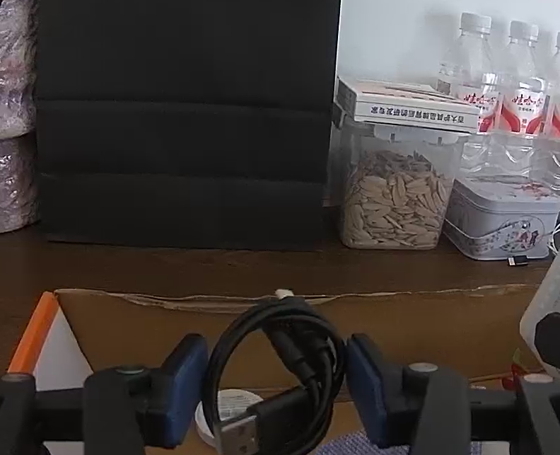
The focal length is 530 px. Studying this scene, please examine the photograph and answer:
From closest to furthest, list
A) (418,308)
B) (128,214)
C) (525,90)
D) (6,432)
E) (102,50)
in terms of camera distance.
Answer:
(6,432) < (418,308) < (102,50) < (128,214) < (525,90)

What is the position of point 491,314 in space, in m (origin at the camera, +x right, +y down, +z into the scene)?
(0.124, 0.052, 0.292)

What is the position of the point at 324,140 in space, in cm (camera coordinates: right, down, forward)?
(3.7, -7.3, 44.1)

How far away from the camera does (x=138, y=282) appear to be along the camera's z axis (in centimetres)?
40.9

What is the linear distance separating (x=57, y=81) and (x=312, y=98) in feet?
0.709

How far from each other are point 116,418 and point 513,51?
0.564 meters

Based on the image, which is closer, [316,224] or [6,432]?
[6,432]

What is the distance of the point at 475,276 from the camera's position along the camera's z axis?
45.5cm

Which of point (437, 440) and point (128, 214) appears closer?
point (437, 440)

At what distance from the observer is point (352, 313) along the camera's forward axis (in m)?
0.275

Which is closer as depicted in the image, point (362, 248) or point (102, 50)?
point (102, 50)

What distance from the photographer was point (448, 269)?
46.2 cm

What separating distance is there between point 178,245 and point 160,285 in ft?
0.219

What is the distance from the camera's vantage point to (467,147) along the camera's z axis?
1.729 feet

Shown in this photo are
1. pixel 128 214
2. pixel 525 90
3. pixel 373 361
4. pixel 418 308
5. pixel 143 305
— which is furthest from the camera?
pixel 525 90

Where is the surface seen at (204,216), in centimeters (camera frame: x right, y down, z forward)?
(-6.6, -0.9, 45.8)

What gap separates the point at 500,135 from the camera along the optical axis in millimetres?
526

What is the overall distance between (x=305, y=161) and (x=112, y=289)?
0.629 feet

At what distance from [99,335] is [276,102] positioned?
0.247 m

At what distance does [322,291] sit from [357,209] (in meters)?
0.092

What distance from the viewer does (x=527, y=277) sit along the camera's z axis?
1.482 feet

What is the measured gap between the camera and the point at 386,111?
1.246 feet

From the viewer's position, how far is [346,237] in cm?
48.6
